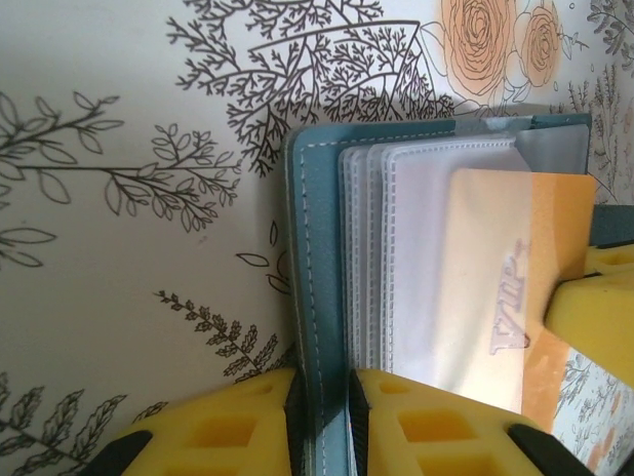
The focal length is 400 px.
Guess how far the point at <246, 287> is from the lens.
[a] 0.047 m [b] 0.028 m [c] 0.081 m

[c]

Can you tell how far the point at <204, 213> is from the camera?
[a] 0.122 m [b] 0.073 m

[b]

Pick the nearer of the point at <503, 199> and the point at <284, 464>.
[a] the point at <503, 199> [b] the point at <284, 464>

[b]

